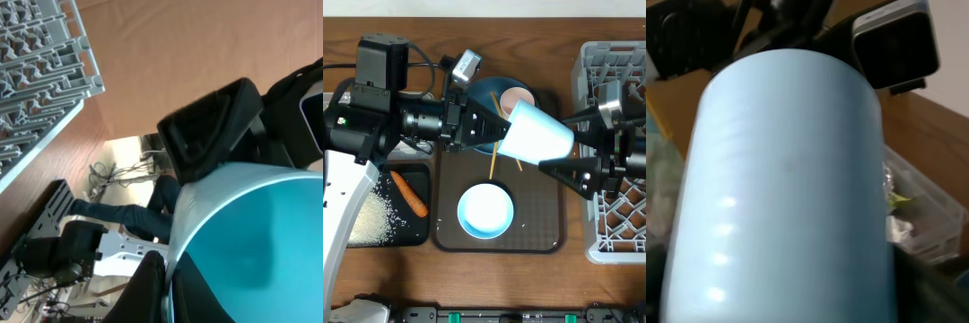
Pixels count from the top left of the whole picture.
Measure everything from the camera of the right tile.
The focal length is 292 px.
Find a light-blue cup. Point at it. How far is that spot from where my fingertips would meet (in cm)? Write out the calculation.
Where the fingertips would meet: pixel (768, 266), depth ≈ 9.5 cm
Light-blue cup: pixel (780, 180), depth ≈ 7.3 cm
Ahead = object depth - fingertip depth = 7.3 - 9.5 = -2.2 cm
Right of the fingertips ≈ 0.3 cm
Down from the fingertips ≈ -3.0 cm
Distance = sqrt(ahead^2 + right^2 + down^2) = sqrt((-2.2)^2 + 0.3^2 + (-3.0)^2) = 3.7 cm
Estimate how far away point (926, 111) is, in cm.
85.3
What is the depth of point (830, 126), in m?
0.082
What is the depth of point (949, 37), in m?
0.727
